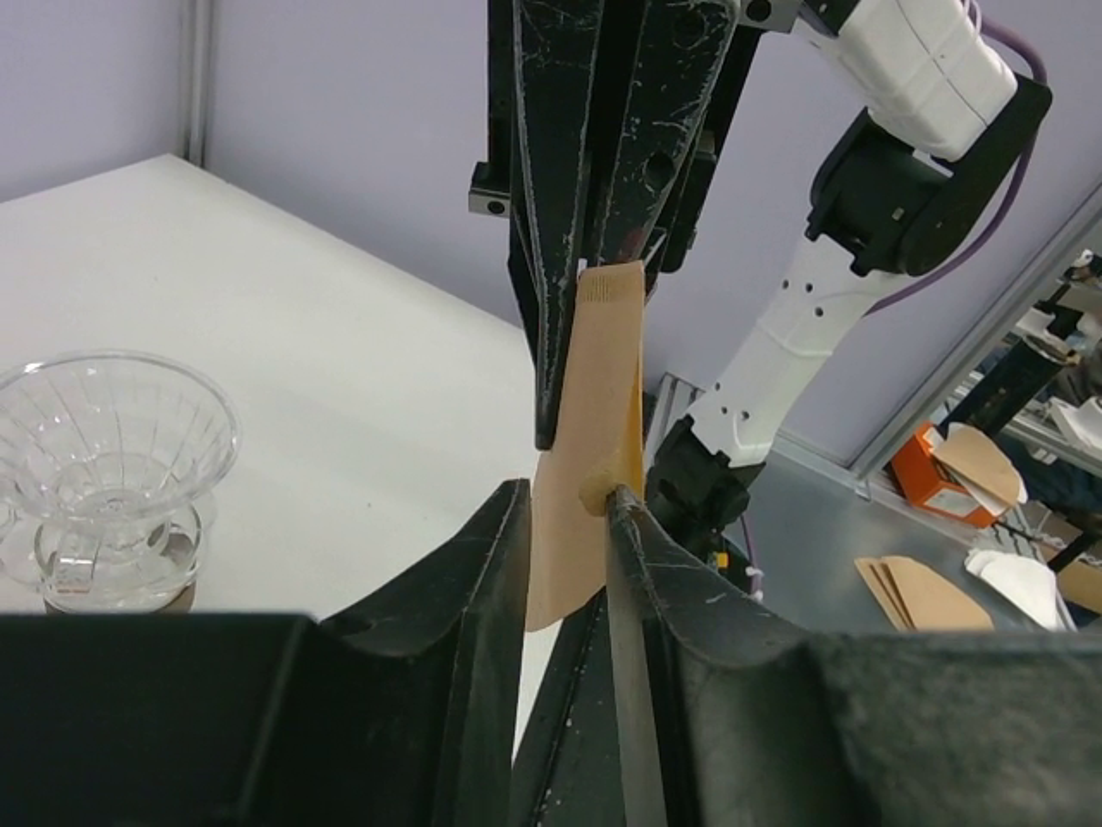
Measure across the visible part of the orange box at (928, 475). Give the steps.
True span ≈ 12.8 cm
Endpoints: (905, 443), (961, 521)
Apparent span = √((961 − 905)² + (521 − 443)²) = 96 px
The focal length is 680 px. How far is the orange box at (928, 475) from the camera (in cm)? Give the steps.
Distance = focal length × true span ÷ apparent span = 680 × 12.8 ÷ 96 = 90.7 cm
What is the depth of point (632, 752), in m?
0.082
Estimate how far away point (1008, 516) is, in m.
0.989
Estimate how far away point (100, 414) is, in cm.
33.1
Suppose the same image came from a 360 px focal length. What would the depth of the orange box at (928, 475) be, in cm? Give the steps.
Distance = focal length × true span ÷ apparent span = 360 × 12.8 ÷ 96 = 48.0 cm
